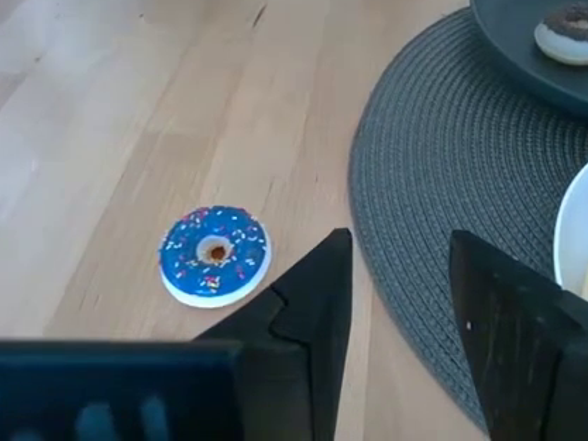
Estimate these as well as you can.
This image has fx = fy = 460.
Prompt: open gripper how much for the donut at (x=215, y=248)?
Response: roughly 4.6 cm

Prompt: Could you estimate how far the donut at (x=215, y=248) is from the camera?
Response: Roughly 20.3 cm.

